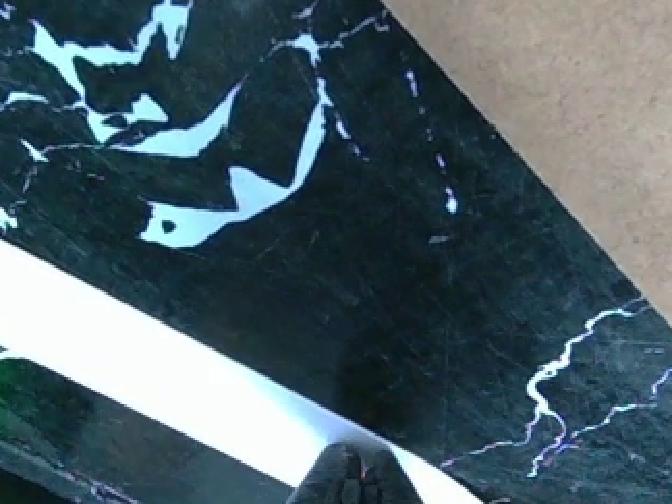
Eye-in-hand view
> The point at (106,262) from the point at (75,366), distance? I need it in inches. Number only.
1.1
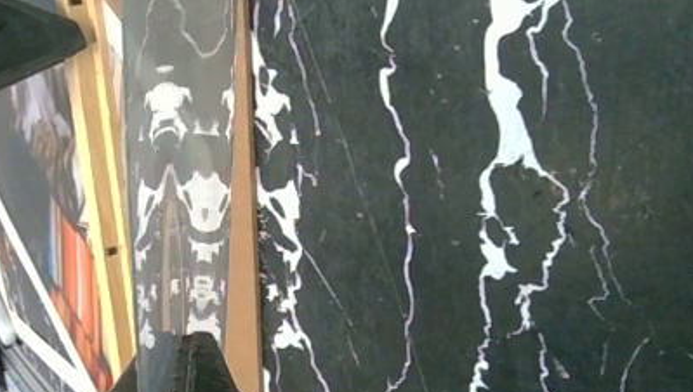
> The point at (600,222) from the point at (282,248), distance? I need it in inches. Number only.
4.9
